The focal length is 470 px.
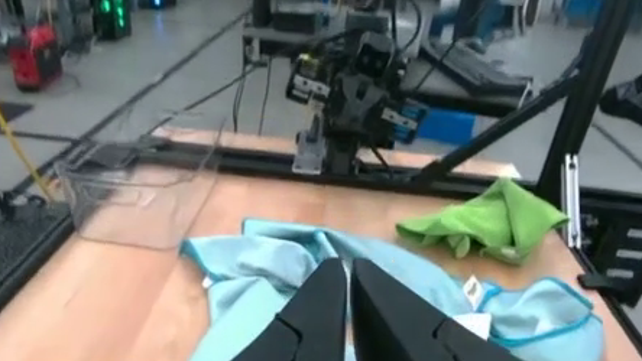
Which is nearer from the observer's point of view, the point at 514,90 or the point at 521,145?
the point at 514,90

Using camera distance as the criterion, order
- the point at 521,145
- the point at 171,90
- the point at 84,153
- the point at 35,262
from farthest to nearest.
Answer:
1. the point at 171,90
2. the point at 521,145
3. the point at 84,153
4. the point at 35,262

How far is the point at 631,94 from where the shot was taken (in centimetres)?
98.4

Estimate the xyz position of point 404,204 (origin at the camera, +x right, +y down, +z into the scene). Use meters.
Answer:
(0.139, 0.041, 0.795)

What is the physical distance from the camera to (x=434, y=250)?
0.68 metres

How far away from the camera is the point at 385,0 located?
67.2cm

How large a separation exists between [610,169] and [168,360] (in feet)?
10.24

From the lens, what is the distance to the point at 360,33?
0.62 meters

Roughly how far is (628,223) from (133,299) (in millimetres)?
826

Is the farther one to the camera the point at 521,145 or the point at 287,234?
the point at 521,145

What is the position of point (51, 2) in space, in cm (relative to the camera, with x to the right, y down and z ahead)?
(-223.0, -147.4, 382.4)

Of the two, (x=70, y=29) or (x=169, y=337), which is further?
(x=70, y=29)

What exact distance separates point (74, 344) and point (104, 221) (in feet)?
0.61

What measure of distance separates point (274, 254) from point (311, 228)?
0.200ft

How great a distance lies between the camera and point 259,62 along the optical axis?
136.3cm

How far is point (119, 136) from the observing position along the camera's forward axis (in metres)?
0.84

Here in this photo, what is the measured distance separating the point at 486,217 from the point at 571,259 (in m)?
0.14

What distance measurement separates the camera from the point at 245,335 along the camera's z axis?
0.46 m

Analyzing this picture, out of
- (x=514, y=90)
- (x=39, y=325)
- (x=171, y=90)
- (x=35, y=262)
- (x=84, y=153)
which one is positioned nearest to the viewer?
(x=39, y=325)

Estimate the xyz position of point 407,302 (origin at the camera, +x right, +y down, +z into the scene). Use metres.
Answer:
(0.015, 0.021, 0.080)

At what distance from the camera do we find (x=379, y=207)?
77.7 centimetres

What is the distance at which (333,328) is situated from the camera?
70mm

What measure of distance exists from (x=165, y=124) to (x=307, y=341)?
915mm
